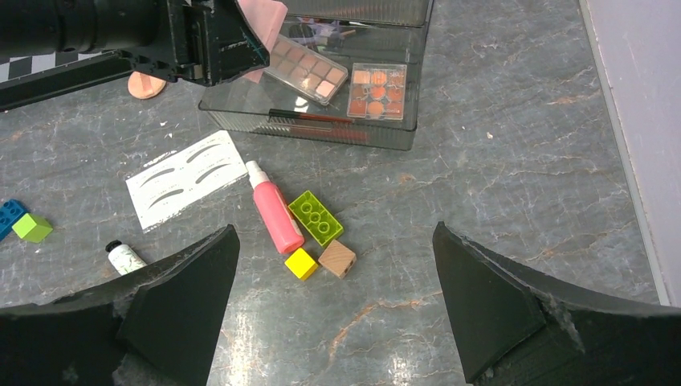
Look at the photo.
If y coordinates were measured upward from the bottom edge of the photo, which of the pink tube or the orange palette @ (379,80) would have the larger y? The orange palette
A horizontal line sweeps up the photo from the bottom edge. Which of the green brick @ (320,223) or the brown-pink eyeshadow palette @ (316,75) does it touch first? The green brick
